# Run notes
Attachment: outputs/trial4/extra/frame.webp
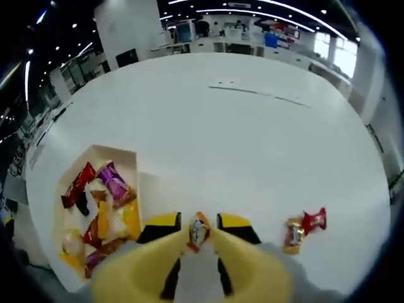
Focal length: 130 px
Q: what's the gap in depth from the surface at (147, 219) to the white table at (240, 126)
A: 8.2 cm
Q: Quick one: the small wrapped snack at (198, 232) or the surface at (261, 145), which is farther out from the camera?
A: The surface at (261, 145)
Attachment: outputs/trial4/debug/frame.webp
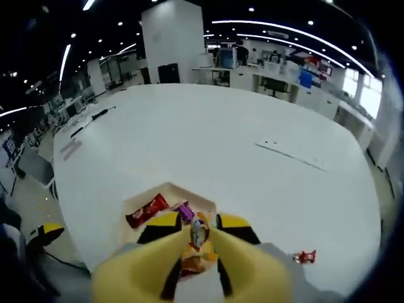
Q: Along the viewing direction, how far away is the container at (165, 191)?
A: 27.6 cm
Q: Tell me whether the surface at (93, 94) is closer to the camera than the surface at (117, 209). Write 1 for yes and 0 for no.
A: 0
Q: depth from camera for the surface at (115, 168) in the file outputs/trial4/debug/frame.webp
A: 35.8 cm
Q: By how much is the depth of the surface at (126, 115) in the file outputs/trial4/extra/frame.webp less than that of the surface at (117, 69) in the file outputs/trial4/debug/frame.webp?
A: 383.7 cm
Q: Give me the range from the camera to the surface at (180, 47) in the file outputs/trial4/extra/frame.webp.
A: 233.4 cm
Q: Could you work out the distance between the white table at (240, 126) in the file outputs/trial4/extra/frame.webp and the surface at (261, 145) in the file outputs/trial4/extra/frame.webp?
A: 5.0 cm
